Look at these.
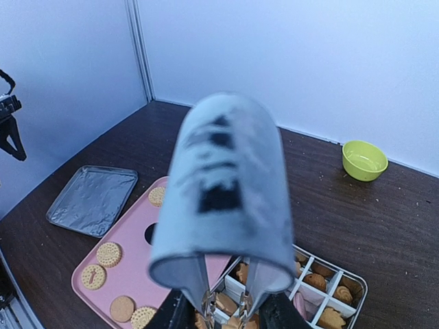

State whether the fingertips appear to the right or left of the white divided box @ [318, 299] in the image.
left
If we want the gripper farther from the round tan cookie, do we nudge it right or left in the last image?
right
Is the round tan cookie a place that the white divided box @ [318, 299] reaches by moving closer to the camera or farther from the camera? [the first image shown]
farther
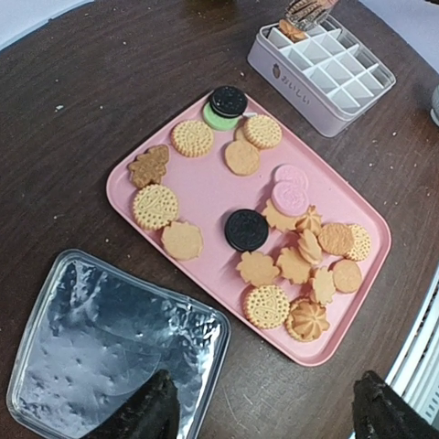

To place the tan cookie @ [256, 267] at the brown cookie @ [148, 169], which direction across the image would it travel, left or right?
left
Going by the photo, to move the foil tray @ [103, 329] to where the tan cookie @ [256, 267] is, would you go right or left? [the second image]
right
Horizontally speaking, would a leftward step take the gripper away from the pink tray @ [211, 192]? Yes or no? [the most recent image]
no
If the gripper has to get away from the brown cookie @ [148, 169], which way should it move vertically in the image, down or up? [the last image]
down
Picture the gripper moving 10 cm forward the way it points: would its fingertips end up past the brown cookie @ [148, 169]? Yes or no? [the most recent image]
no
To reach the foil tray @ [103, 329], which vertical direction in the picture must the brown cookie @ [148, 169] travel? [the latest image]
down
